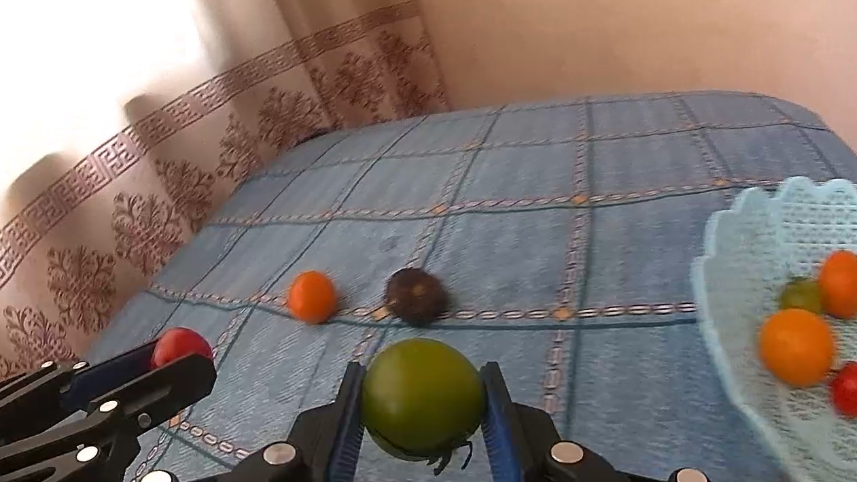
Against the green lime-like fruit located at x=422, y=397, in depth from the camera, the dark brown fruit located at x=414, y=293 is farther.
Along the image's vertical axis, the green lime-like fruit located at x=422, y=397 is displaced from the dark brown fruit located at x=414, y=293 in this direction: down.
